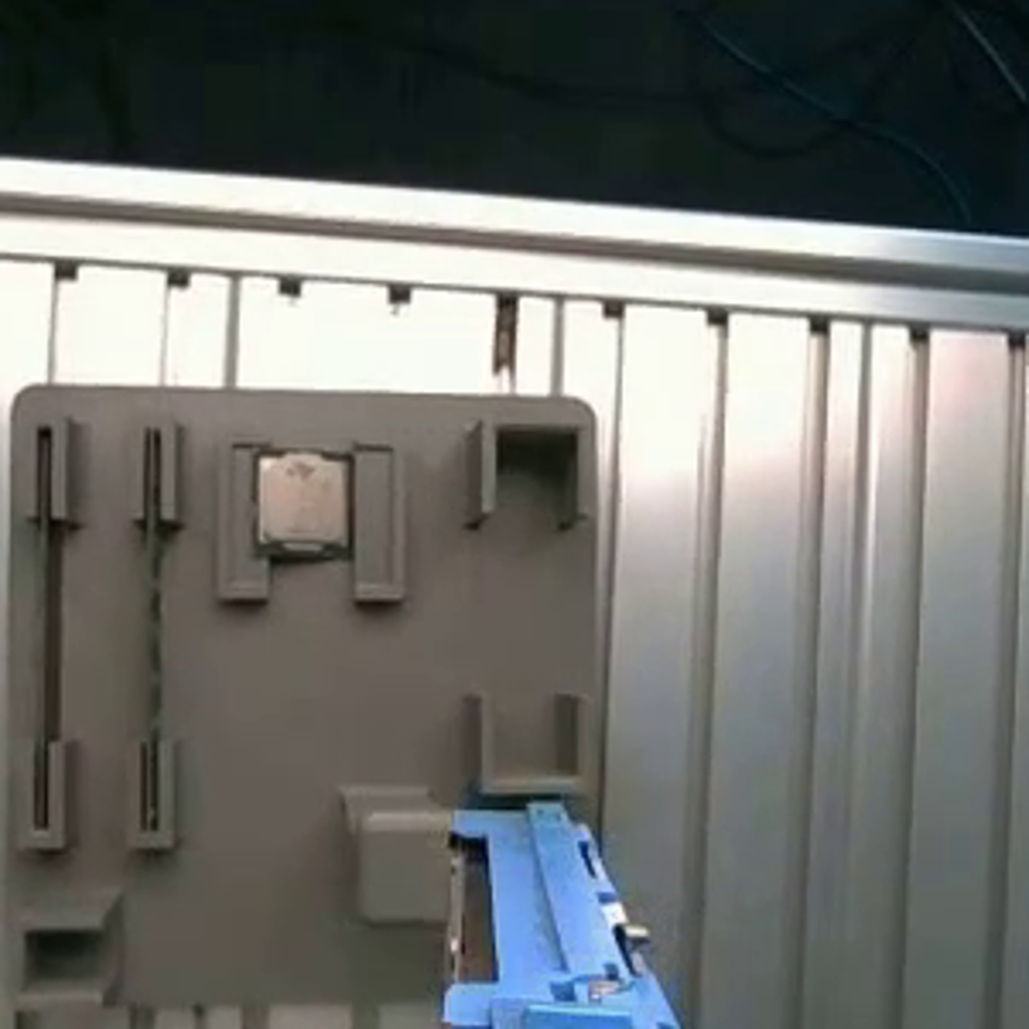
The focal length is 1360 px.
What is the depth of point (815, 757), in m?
0.512
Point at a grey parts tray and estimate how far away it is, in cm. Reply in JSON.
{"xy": [309, 613], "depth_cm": 47.8}
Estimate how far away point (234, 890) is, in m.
0.476
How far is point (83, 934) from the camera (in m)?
0.449
